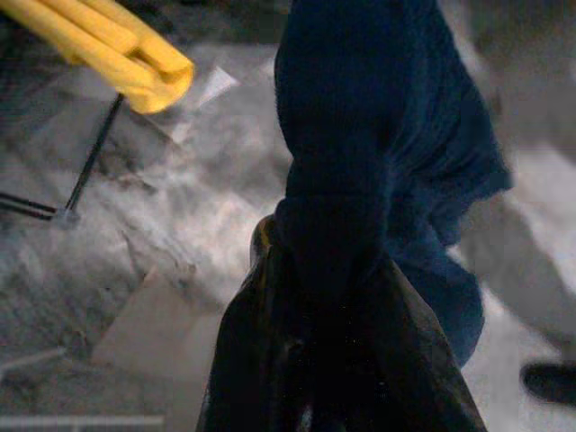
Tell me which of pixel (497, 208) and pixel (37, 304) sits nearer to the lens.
Pixel (497, 208)
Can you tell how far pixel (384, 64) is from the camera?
About 2.9 inches
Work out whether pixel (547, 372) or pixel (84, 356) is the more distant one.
Pixel (84, 356)
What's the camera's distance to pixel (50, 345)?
About 40.5 inches
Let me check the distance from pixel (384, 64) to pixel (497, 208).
About 28.3 inches
